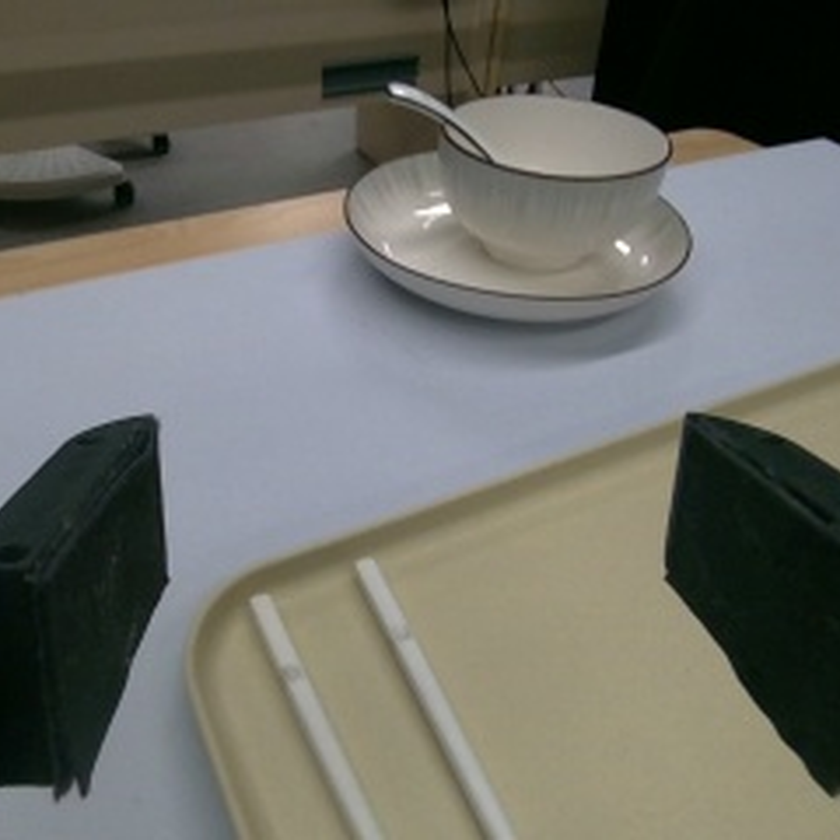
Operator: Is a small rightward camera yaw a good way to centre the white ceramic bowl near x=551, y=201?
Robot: yes
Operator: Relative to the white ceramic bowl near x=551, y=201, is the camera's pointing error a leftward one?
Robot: yes
